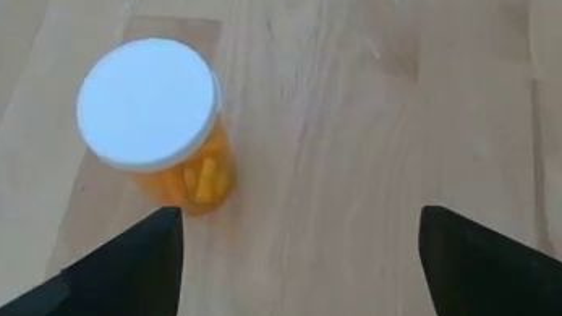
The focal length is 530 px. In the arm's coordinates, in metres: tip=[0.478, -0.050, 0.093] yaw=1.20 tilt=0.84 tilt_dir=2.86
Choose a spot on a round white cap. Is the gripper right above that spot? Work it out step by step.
Round white cap: pixel (153, 140)
Going straight down, the gripper lands at: (310, 312)
Error right in the image ≈ -0.044 m
Error up in the image ≈ 0.040 m
Image right, in the arm's axes = (cos(yaw), sin(yaw)) = (cos(1.20), sin(1.20)) = (0.362, 0.932)
Image up, in the arm's axes = (-sin(yaw), cos(yaw)) = (-0.932, 0.362)
Move = error right × image right + error up × image up = -0.044 × (0.362, 0.932) + 0.040 × (-0.932, 0.362) = (-0.053, -0.027) m
Target = tip + move = (0.478, -0.050) + (-0.053, -0.027) = (0.425, -0.077) m
Length of the move = √((-0.053)² + (-0.027)²) = 0.059 m
Lined up (within 0.02 m)? 0.059 ≥ 0.02, so no
